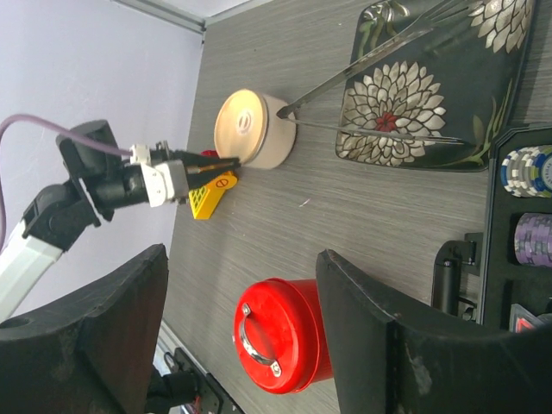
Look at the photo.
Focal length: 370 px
Operator: closest to cam between the dark flowered tray at pixel <422, 103> and the point at <207, 35>?
Robot: the dark flowered tray at pixel <422, 103>
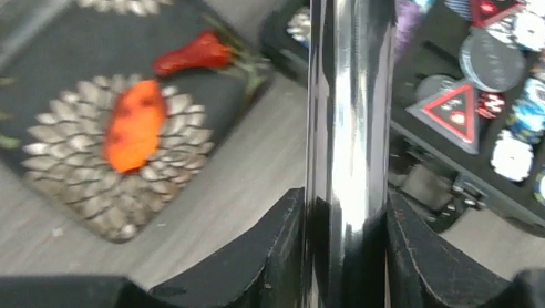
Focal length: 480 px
Operator: closest to cam between the point at <386, 236> and the point at <52, 123>?
Robot: the point at <386, 236>
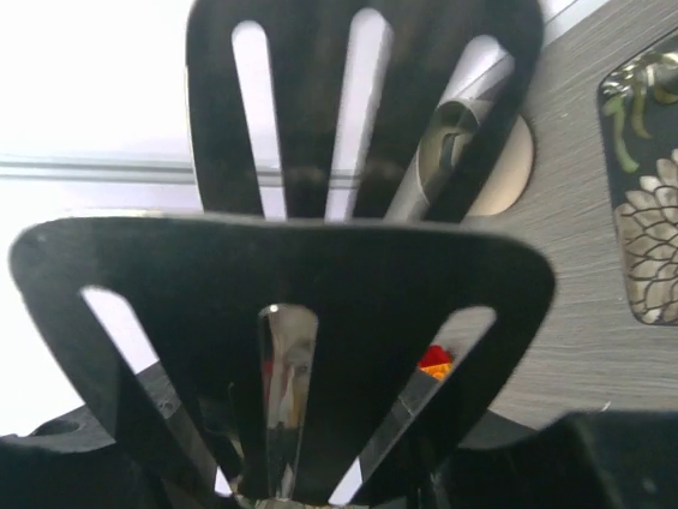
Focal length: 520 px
Operator: closest to cam between the point at <111, 5> and the point at <109, 355>?
Robot: the point at <109, 355>
